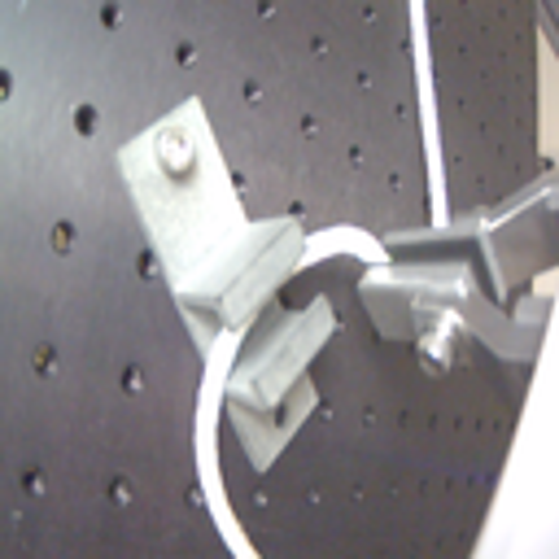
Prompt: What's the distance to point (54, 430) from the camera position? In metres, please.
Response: Approximately 0.107 metres

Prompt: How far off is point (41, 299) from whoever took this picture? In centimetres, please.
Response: Approximately 10.6 centimetres

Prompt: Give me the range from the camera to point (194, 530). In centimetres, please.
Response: Approximately 13.2 centimetres

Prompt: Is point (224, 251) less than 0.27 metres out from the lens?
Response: Yes

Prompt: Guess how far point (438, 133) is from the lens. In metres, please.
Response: Approximately 0.210 metres

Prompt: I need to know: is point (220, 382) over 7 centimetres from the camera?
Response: Yes

